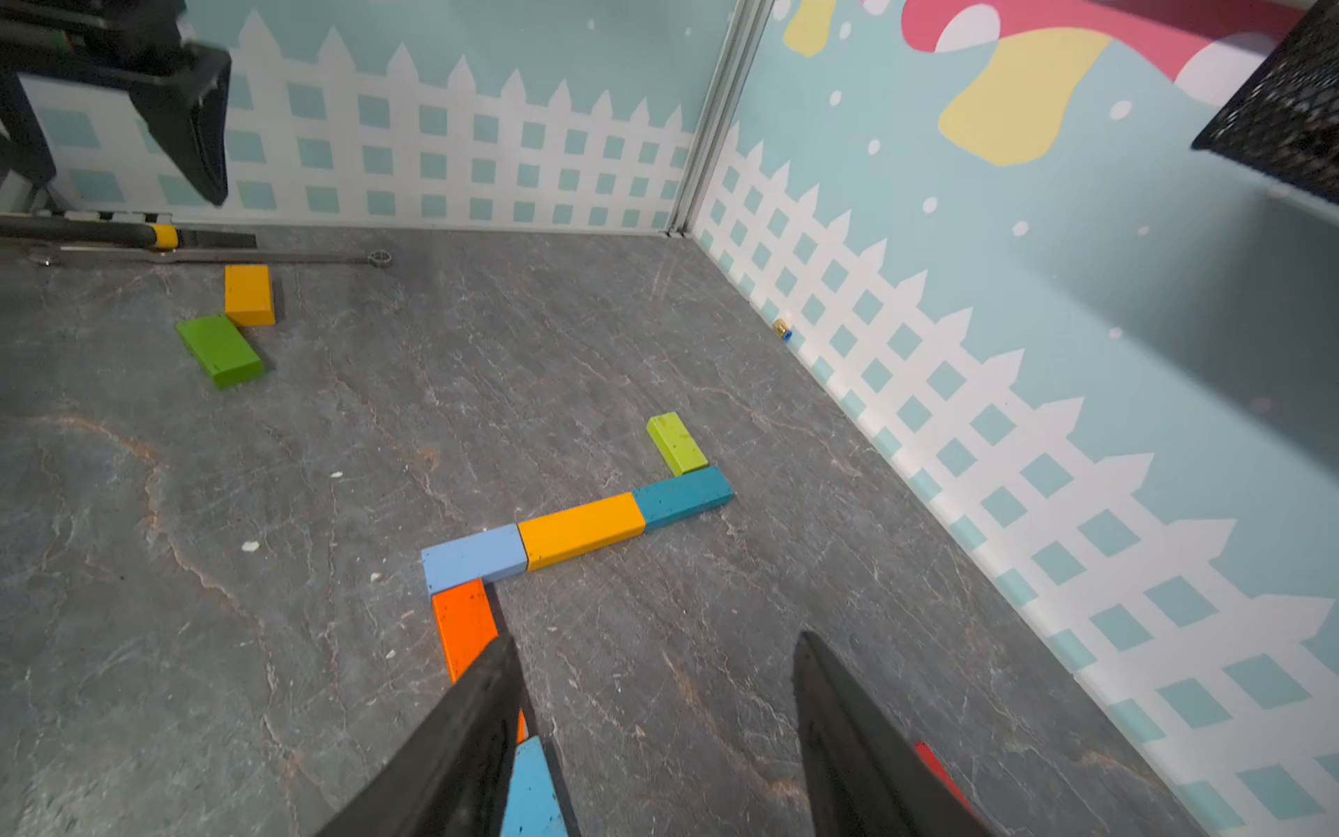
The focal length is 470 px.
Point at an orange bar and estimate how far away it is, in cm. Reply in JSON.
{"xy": [467, 626], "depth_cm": 27.6}
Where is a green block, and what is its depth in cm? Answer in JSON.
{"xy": [211, 335], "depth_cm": 34.9}
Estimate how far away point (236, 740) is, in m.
0.23
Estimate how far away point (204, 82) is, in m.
0.24
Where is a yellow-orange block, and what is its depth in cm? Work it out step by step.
Pixel: (560, 536)
Opposite edges: (525, 547), (641, 514)
Apparent span = sqrt((641 - 525)^2 + (547 - 514)^2) = 121 px
Physical span ≈ 8.8 cm
Distance = focal length * physical span / apparent span = 470 * 8.8 / 121 = 34.2 cm
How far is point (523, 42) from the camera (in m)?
0.54
